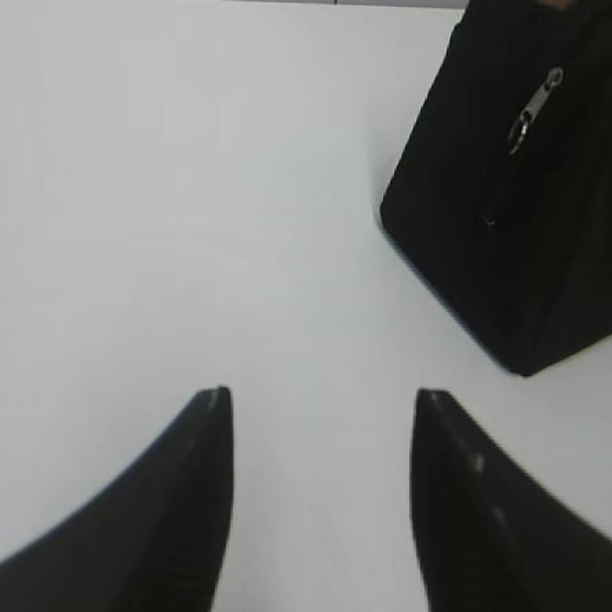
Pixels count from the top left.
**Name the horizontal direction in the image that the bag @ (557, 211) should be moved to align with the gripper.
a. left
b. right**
a.

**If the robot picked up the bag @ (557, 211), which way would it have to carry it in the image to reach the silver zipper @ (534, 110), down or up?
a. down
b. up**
b.

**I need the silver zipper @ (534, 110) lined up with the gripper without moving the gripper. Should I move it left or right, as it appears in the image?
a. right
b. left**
b.

